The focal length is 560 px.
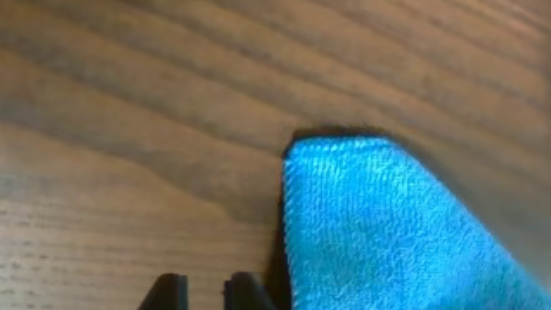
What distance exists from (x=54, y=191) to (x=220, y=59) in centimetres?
5.8

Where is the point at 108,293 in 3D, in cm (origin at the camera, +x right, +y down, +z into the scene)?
(-4.9, 4.1, 16.5)

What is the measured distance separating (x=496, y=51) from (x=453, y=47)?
0.023 meters

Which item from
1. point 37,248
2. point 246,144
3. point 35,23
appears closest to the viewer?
point 35,23

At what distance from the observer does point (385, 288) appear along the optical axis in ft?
0.623

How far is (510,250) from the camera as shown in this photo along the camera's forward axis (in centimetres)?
26.6

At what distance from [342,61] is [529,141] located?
0.108 meters

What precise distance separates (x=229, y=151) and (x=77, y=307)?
63 mm

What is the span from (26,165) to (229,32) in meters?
0.066

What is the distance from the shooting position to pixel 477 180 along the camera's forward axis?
237mm

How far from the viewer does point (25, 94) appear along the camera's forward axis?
0.432 feet

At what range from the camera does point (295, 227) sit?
0.181 meters

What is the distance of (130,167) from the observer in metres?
0.154

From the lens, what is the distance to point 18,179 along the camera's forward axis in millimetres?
138

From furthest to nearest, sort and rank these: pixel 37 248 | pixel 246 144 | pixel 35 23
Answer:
pixel 246 144, pixel 37 248, pixel 35 23

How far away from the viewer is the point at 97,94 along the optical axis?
0.142m

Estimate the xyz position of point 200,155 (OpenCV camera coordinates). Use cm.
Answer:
(-2.2, 0.0, 16.5)

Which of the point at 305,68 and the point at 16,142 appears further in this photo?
the point at 305,68

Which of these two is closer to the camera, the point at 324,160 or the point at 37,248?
the point at 37,248

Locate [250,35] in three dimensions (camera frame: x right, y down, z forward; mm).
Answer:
(-7, -34, 160)

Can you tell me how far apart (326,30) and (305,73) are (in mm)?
15

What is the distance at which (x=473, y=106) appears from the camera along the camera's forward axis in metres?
0.221

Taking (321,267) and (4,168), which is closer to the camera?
(4,168)
